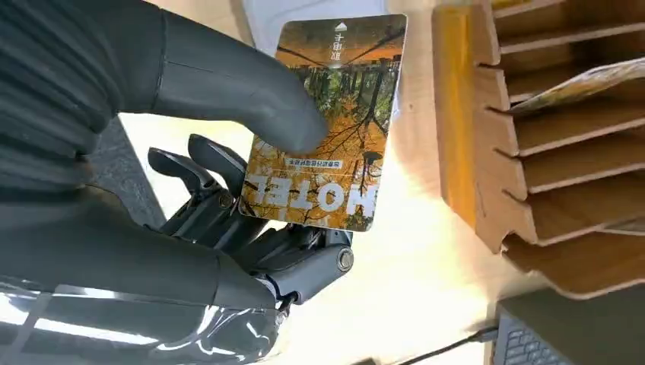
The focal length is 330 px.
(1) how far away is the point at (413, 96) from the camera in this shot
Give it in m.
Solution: Estimated at 0.269 meters.
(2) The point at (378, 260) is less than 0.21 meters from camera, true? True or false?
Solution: false
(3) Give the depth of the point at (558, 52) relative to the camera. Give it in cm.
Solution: Close to 24.6 centimeters.
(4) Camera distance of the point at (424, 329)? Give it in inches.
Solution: I'd say 14.8 inches.
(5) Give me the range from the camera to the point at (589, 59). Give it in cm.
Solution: That's 24.6 centimeters.
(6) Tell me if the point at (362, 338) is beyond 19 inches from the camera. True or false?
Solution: false
